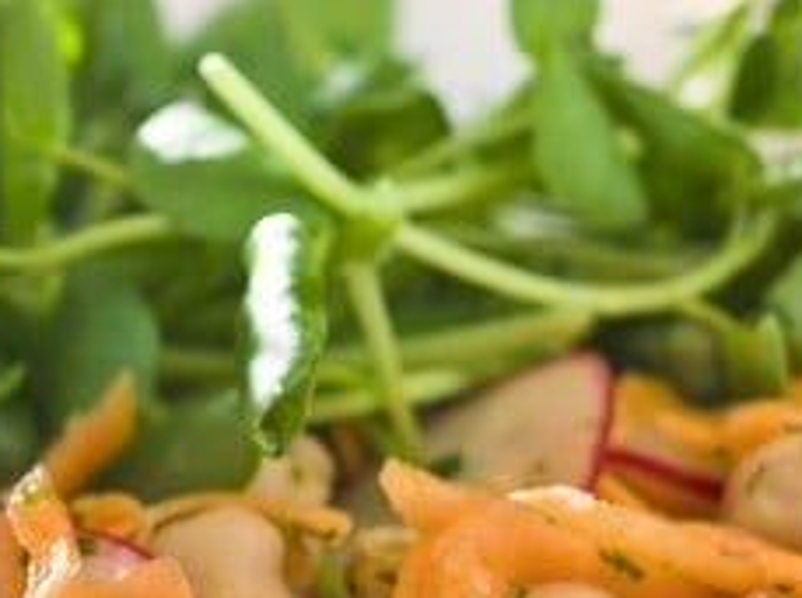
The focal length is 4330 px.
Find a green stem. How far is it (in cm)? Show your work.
Position in the image: (579, 288)
Edge pixels: (393, 243), (747, 264)
Span in pixels = √((747 - 393)² + (264 - 243)²) = 355 px
True span ≈ 2.5 cm
Distance = focal length · true span / span in pixels = 4330 · 2.5 / 355 = 30.5 cm
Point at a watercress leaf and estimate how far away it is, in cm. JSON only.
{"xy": [29, 99], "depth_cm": 30.5}
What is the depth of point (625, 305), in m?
0.31
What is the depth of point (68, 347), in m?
0.30
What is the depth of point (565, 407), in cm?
29.8
